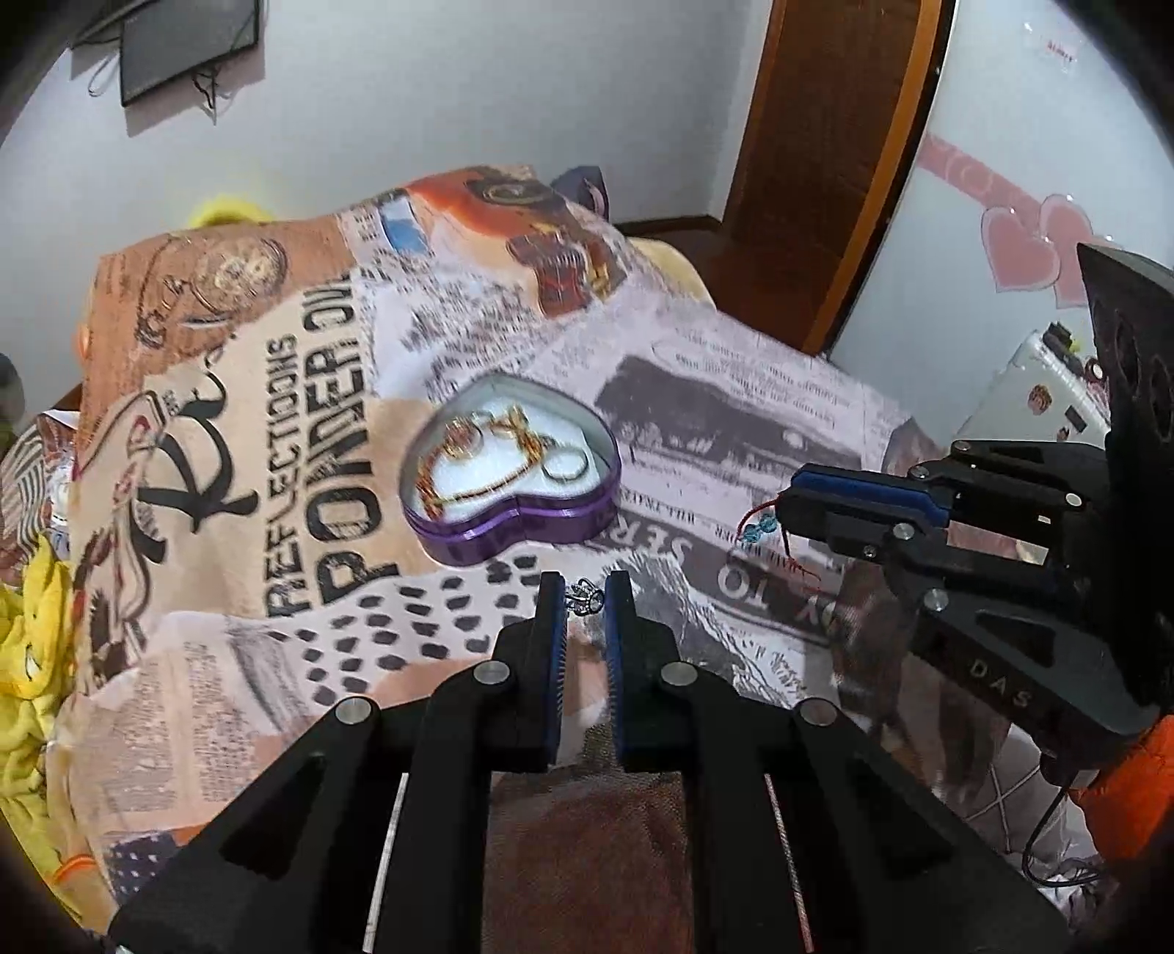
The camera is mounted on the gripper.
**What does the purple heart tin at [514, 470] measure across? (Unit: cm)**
10.1 centimeters

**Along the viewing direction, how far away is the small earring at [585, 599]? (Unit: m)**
0.187 meters

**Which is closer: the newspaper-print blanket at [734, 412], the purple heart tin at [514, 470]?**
the purple heart tin

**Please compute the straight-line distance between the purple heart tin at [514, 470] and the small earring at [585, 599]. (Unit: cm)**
6.6 centimeters

